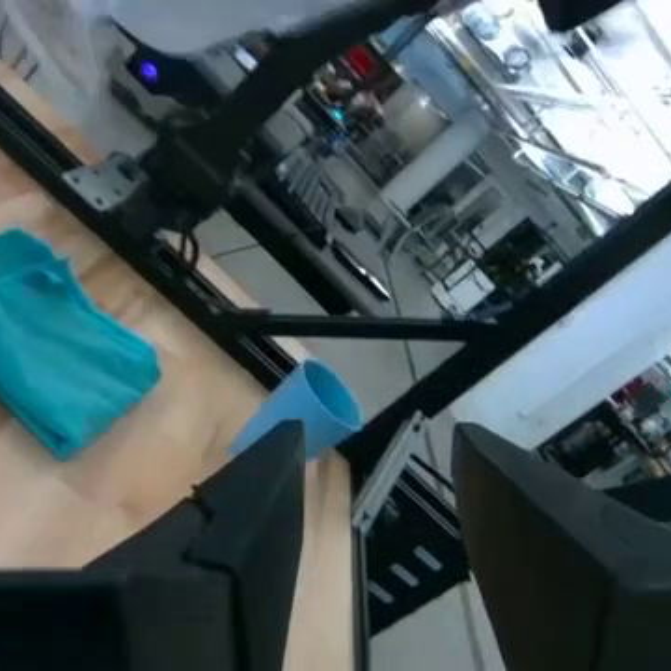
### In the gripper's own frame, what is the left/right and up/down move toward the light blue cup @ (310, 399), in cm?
left 2.4 and down 16.3

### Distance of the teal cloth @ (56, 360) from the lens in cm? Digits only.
42.7

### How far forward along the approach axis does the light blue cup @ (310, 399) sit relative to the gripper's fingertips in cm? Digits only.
36.2

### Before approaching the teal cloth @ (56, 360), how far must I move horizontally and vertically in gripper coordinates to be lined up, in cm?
left 20.2 and down 10.3

